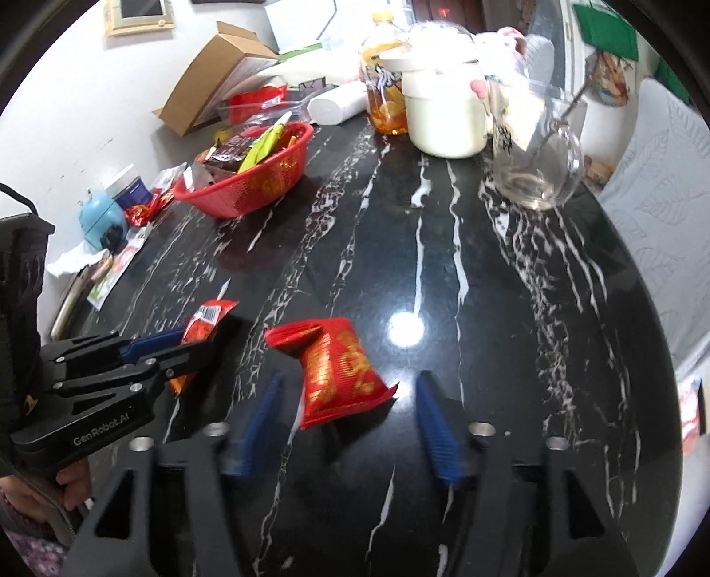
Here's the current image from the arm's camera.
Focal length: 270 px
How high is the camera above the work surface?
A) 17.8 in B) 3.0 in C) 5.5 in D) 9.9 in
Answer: C
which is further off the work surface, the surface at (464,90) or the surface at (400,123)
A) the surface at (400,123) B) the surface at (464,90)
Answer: B
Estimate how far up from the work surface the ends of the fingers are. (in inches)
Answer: 0.6 in
